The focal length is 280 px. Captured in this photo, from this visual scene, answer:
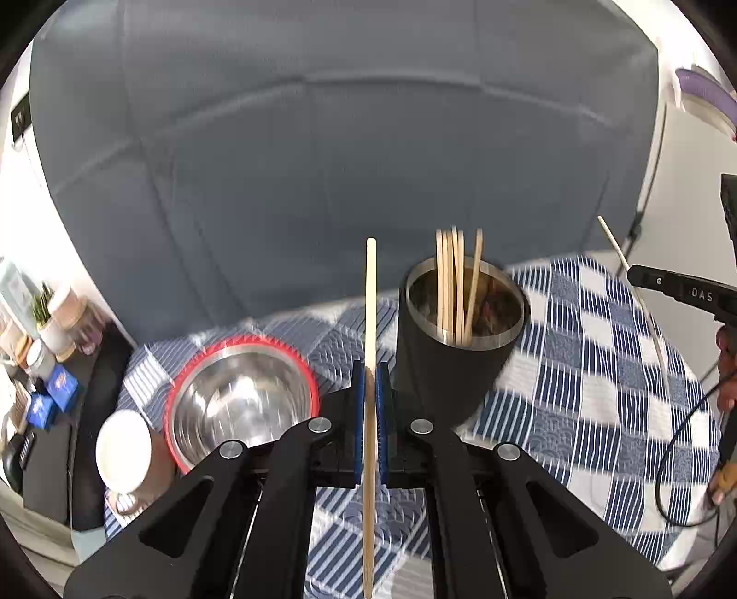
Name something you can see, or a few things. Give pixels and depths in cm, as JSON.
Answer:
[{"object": "black holder cup", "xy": [453, 368], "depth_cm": 19.7}, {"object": "red-rimmed steel bowl", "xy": [241, 405], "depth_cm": 29.9}, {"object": "blue patterned tablecloth", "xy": [598, 391], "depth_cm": 29.1}]

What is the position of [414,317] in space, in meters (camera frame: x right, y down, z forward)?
(0.033, 0.012, 0.199)

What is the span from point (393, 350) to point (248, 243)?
23.4cm

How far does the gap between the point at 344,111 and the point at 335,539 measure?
1.431 ft

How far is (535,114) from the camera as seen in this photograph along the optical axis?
286 millimetres

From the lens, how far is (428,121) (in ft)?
0.91

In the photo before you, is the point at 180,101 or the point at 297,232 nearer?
the point at 180,101

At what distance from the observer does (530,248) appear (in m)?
0.47

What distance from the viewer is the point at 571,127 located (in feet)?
0.99

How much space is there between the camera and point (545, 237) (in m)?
0.46

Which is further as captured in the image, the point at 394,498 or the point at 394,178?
the point at 394,178

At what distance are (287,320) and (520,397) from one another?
34.7cm

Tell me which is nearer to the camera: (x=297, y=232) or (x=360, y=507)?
(x=360, y=507)

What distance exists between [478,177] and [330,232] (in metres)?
0.22

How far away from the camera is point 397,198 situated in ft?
1.12

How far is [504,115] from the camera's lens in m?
0.28

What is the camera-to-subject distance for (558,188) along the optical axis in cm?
38.3

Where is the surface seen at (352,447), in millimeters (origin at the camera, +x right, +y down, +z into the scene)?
(-4, 42, 74)
